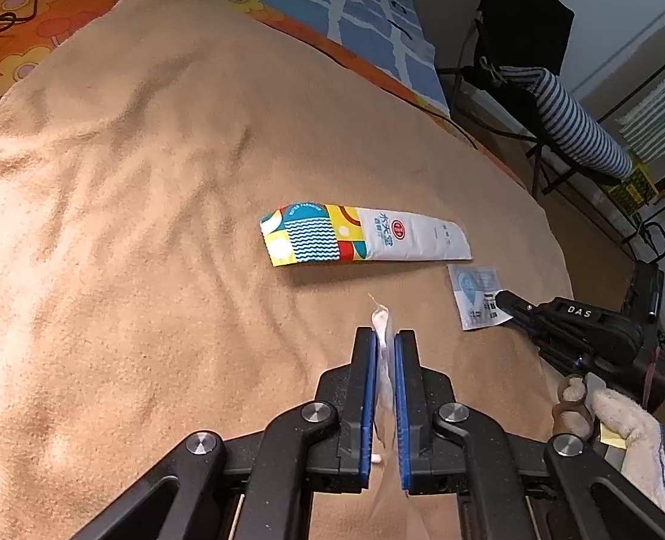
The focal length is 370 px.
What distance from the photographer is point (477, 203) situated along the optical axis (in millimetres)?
397

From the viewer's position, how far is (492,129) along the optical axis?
1.62 meters

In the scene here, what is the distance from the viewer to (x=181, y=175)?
0.685 ft

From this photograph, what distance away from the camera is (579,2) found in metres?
1.17

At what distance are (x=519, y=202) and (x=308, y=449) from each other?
1.699 feet

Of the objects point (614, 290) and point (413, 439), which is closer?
point (413, 439)

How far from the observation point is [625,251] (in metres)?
2.14

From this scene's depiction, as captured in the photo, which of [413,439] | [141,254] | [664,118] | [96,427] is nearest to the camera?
[413,439]

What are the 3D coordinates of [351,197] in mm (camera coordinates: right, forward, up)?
(14, 284, 56)

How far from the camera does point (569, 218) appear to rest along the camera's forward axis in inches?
65.07

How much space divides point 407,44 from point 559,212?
1364 millimetres

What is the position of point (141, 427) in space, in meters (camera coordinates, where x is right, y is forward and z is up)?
(-0.088, 0.141, -0.071)

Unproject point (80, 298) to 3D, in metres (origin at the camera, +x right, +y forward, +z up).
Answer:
(-0.124, 0.150, -0.016)

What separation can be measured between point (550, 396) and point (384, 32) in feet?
2.40

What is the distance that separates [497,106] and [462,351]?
198.9 centimetres

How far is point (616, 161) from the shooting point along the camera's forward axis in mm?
873

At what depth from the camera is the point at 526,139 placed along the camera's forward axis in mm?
1447

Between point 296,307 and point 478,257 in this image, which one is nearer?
point 296,307

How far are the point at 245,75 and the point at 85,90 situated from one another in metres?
0.14

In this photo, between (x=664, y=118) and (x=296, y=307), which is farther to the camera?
(x=664, y=118)

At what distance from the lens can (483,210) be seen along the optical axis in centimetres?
39.6

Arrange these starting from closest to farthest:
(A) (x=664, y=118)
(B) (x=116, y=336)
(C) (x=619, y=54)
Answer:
(B) (x=116, y=336)
(A) (x=664, y=118)
(C) (x=619, y=54)

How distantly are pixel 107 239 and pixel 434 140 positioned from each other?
1.214 feet
